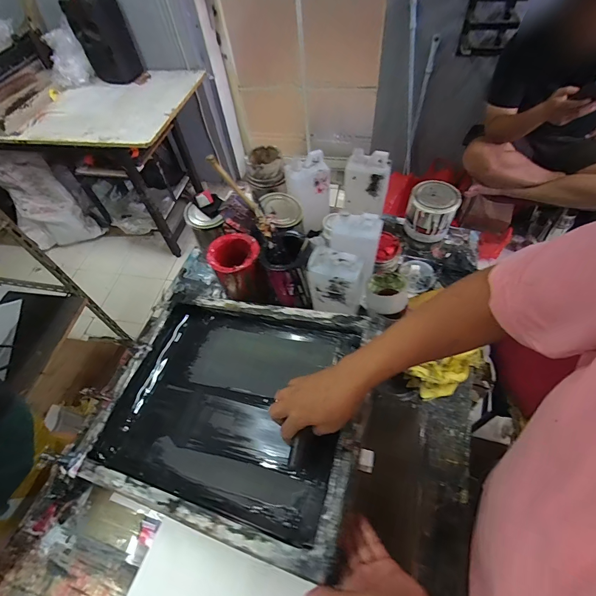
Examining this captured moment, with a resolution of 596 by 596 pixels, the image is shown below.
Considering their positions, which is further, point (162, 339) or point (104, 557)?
point (162, 339)

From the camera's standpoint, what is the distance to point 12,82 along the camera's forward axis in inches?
67.86

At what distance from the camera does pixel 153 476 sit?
1.896 feet

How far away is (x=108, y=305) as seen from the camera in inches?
73.09

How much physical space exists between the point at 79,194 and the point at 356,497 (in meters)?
2.289

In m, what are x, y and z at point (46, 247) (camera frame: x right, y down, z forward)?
(-1.635, -0.330, 2.123)

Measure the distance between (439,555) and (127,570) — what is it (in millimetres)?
510

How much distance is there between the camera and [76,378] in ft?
5.381

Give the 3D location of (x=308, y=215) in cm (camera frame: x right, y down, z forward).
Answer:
(2.7, -21.3, 84.3)

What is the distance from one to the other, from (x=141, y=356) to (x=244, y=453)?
0.313 m

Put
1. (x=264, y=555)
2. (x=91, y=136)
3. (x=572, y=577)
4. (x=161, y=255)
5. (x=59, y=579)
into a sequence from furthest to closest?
(x=161, y=255), (x=91, y=136), (x=59, y=579), (x=264, y=555), (x=572, y=577)

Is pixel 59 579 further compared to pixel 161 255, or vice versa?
pixel 161 255

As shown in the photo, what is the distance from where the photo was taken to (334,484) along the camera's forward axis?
1.532 ft

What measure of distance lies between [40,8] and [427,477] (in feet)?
9.577

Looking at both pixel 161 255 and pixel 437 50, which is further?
pixel 161 255

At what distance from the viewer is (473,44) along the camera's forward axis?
1.512 meters

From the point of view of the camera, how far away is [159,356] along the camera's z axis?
718 mm

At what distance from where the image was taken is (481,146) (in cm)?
132.4

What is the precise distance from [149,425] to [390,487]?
46.7 centimetres

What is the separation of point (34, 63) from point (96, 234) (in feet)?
3.092

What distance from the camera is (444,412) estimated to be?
64.4cm

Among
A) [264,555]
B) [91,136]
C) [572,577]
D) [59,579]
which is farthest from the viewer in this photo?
[91,136]

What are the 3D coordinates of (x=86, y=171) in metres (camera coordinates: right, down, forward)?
(-1.082, -0.647, 1.671)
